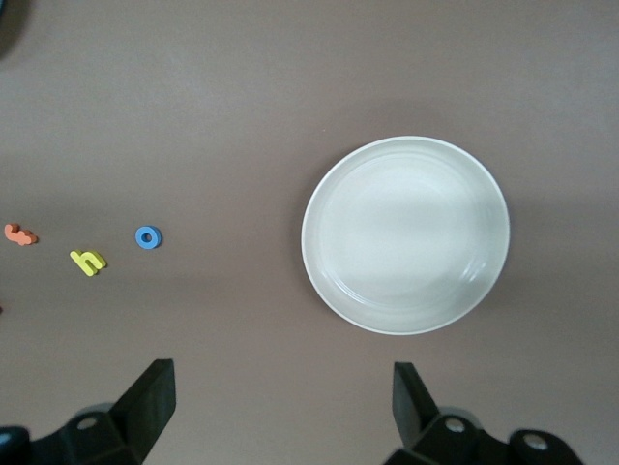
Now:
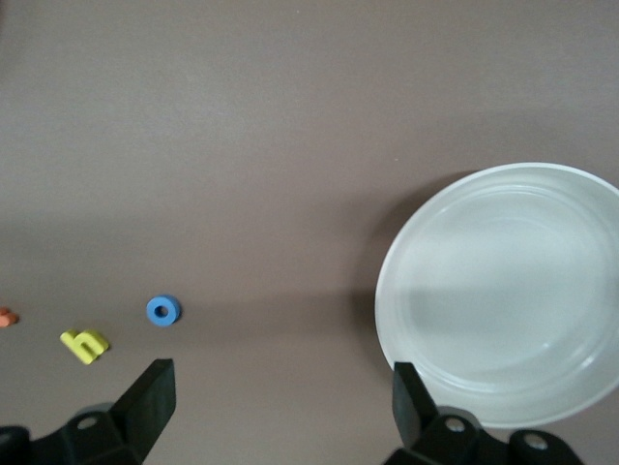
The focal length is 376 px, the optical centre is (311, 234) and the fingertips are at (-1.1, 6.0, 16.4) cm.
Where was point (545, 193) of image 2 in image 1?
[430, 160]
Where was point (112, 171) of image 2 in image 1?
[113, 129]
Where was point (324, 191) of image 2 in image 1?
[270, 151]
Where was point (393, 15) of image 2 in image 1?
[324, 21]
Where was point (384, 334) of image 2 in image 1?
[309, 263]
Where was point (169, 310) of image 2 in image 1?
[153, 237]
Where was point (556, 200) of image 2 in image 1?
[439, 166]
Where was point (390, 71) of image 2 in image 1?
[321, 63]
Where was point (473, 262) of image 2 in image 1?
[378, 210]
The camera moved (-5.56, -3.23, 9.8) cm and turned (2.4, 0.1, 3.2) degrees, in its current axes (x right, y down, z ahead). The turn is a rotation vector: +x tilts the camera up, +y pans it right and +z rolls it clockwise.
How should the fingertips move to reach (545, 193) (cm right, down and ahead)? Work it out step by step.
In image 1: (430, 160)
Lens distortion: small
With the camera's turn undone = (430, 160) rotated by (-2.4, -0.1, -3.2) degrees = (425, 170)
Parallax in x = 425 - 545 = -120 px
Pixels from centre = 425 - 311 = 114 px
Depth = (focal length · move right - pixels from centre · move ahead) / parallax = (376 · (-5.56) - 114 · 9.8) / (-120) = (-2090.56 - 1117.2) / (-120) = -3207.76 / (-120) = 26.7 cm
Right of the camera = (x - centre x) · depth / focal length = (545 - 311) · 26.7 / 376 = 16.6 cm
Down from the camera = (y - centre y) · depth / focal length = (193 - 234) · 26.7 / 376 = -2.9 cm
Offset = (right, down, depth) - fingertips = (16.6, -2.9, 26.7) - (-1.1, 6.0, 16.4) = (17.7, -8.9, 10.3) cm
Between the fingers? no
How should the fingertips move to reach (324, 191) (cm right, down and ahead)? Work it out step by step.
In image 1: (270, 151)
Lens distortion: small
With the camera's turn undone = (270, 151) rotated by (-2.4, -0.1, -3.2) degrees = (266, 170)
Parallax in x = 266 - 324 = -58 px
Pixels from centre = 266 - 311 = -45 px
Depth = (focal length · move right - pixels from centre · move ahead) / parallax = (376 · (-5.56) - (-45) · 9.8) / (-58) = (-2090.56 - (-441)) / (-58) = -1649.56 / (-58) = 28.4 cm
Right of the camera = (x - centre x) · depth / focal length = (324 - 311) · 28.4 / 376 = 1.0 cm
Down from the camera = (y - centre y) · depth / focal length = (191 - 234) · 28.4 / 376 = -3.2 cm
Offset = (right, down, depth) - fingertips = (1.0, -3.2, 28.4) - (-1.1, 6.0, 16.4) = (2.1, -9.2, 12.0) cm
Between the fingers? no
